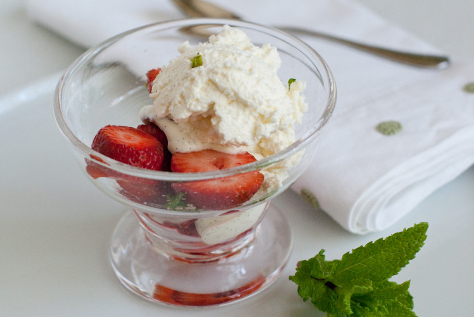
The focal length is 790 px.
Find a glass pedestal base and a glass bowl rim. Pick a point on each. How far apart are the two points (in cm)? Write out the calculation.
Glass pedestal base: at (199, 276), depth ≈ 31.8 cm
Glass bowl rim: at (199, 175), depth ≈ 26.0 cm
Gap in the image plane ≈ 4.2 cm
Depth gap = 31.8 - 26.0 = 5.8 cm
Straight-line distance = √(gap in the image plane² + depth gap²) = √(4.2² + 5.8²) = 7.2 cm
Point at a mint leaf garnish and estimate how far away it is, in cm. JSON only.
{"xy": [363, 277], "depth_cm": 28.9}
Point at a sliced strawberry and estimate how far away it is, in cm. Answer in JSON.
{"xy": [217, 185], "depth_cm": 26.6}
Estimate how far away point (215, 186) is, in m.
0.266
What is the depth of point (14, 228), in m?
0.335
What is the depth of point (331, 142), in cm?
35.9
